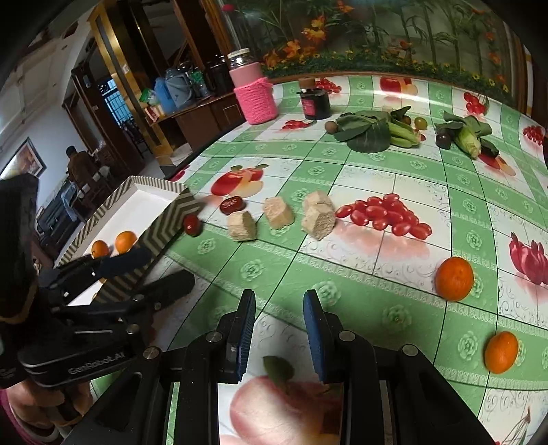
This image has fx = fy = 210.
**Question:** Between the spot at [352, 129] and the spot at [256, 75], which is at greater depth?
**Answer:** The spot at [256, 75]

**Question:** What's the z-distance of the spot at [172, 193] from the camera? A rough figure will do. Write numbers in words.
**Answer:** Two hundred seventy-seven millimetres

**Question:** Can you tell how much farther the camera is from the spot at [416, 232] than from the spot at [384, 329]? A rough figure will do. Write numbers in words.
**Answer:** Thirty-seven millimetres

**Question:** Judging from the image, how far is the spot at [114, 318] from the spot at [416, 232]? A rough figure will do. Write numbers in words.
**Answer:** Two hundred thirty-six millimetres

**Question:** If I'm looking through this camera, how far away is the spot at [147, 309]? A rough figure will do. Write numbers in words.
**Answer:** One hundred two millimetres

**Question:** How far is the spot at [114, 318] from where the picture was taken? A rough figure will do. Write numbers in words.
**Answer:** Eighty-seven millimetres

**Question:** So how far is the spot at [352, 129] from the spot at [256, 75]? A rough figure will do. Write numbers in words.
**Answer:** Two hundred fifty millimetres

